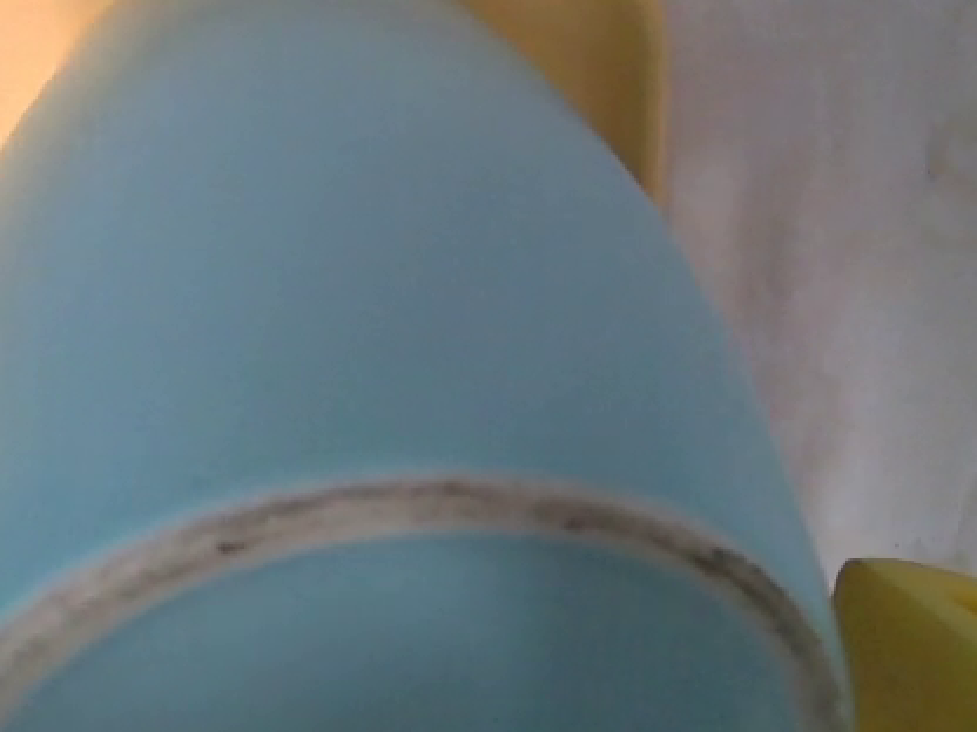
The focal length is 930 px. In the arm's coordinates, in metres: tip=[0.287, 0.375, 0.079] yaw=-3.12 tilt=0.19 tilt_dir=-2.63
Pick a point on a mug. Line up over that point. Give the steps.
Mug: pixel (334, 470)
Where the gripper would land: (330, 328)
Offset right in the picture ≈ -0.008 m
Offset up in the picture ≈ 0.035 m (measured in the arm's xy plane; from this camera angle, the point appears below the landing spot)
Picture right, in the arm's axes = (cos(yaw), sin(yaw)) = (cos(-3.12), sin(-3.12)) = (-1.000, -0.022)
Picture up, in the arm's axes = (-sin(yaw), cos(yaw)) = (0.022, -1.000)
Move = offset right × picture right + offset up × picture up = -0.008 × (-1.000, -0.022) + 0.035 × (0.022, -1.000) = (0.009, -0.035) m
Goal = tip + move = (0.287, 0.375) + (0.009, -0.035) = (0.296, 0.340) m
Distance to move = √(0.009² + (-0.035)²) = 0.036 m
Lined up already (within 0.02 m)? 0.036 ≥ 0.02, so no
